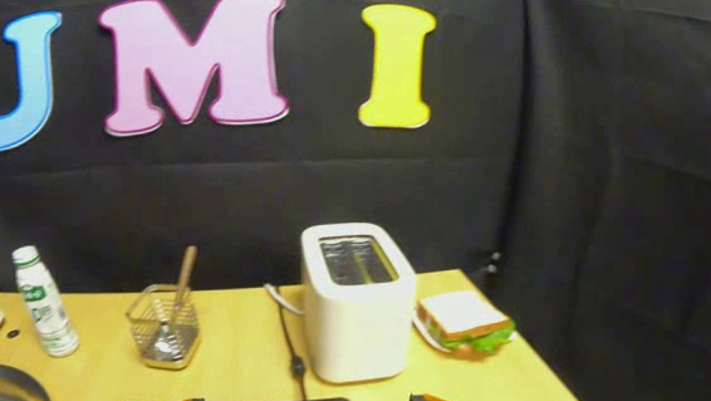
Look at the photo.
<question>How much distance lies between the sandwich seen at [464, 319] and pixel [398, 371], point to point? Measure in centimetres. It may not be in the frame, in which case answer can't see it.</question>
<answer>~13.2 cm.</answer>
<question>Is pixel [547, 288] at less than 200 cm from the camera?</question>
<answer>Yep.</answer>
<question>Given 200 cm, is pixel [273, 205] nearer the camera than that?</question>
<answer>Yep.</answer>
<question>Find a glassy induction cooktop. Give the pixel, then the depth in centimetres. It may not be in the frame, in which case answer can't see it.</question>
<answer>can't see it</answer>
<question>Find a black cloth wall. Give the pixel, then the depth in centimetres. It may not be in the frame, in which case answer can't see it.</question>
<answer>[303, 179], 83.9 cm</answer>
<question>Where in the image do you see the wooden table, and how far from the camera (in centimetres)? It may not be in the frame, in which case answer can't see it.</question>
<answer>[240, 361], 52.3 cm</answer>
